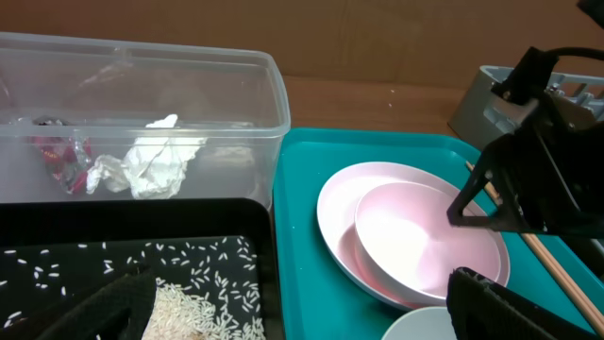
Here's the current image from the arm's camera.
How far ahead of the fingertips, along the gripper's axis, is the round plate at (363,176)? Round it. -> That'd be 25 centimeters.
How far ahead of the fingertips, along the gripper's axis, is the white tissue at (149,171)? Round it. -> That'd be 16 centimeters.
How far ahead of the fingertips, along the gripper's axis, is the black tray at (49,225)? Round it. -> That'd be 13 centimeters.
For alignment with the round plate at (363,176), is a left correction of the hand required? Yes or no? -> No.
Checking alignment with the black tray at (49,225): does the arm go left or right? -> Should be left.
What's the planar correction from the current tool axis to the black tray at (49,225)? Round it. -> Aligning the claw with the black tray at (49,225) in the gripper's frame takes 20 centimeters to the left and 7 centimeters down.
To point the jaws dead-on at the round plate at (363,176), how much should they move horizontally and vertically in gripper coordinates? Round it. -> The alignment correction needed for the round plate at (363,176) in the tool frame is 7 centimeters to the right and 9 centimeters down.
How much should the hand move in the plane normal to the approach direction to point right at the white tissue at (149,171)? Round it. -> It's 13 centimeters to the left and 4 centimeters down in the gripper's frame.
